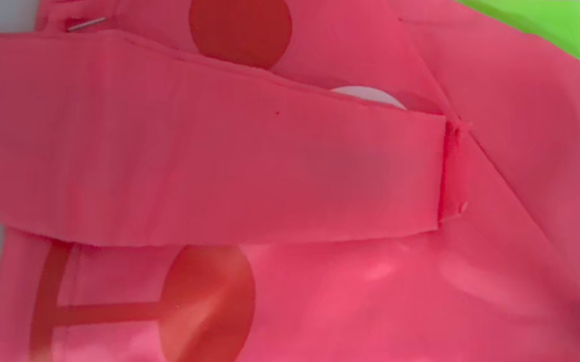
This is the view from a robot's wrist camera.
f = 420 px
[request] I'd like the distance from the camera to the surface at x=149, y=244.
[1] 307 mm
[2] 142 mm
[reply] [2] 142 mm
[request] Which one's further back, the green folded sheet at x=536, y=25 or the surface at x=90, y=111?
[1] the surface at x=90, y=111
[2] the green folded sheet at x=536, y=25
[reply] [2] the green folded sheet at x=536, y=25
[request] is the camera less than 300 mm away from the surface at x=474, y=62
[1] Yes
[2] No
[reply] [1] Yes
